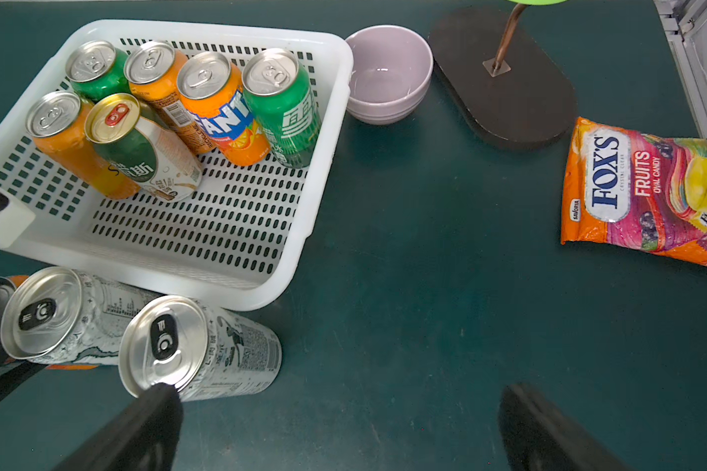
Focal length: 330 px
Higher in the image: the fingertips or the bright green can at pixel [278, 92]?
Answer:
The bright green can at pixel [278, 92].
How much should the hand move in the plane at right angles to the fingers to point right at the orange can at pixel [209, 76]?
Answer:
Left 122 mm and up 55 mm.
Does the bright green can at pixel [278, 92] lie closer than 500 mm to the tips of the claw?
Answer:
Yep.
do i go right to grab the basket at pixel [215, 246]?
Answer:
Nope.
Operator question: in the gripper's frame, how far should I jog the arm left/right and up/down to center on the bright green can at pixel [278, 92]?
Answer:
Left 51 mm and up 44 mm.
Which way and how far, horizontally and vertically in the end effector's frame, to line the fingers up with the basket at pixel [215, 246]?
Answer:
Left 134 mm and down 111 mm.
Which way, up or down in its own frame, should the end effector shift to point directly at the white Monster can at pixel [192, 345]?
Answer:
Down.
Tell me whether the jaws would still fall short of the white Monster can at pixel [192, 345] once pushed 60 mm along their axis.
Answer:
Yep.
